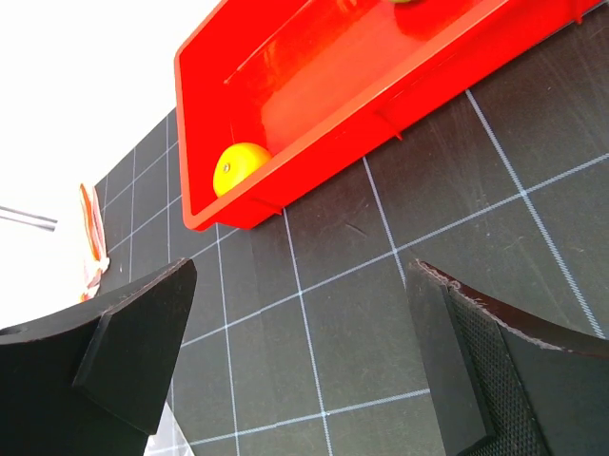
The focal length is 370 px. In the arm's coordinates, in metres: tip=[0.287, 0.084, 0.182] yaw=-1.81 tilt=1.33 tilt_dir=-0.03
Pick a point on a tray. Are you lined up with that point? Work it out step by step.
Tray: at (333, 95)
Where the gripper would land, going straight down: (451, 319)
Error right in the image ≈ -0.089 m
Error up in the image ≈ 0.242 m
Image right, in the arm's axes = (cos(yaw), sin(yaw)) = (cos(-1.81), sin(-1.81)) = (-0.237, -0.972)
Image up, in the arm's axes = (-sin(yaw), cos(yaw)) = (0.972, -0.237)
Move = error right · image right + error up · image up = -0.089 · (-0.237, -0.972) + 0.242 · (0.972, -0.237) = (0.256, 0.029) m
New position = tip + move = (0.287, 0.084) + (0.256, 0.029) = (0.543, 0.113) m
Distance to move = √(0.256² + 0.029²) = 0.258 m
Lined up (within 0.02 m)? 0.258 ≥ 0.02, so no
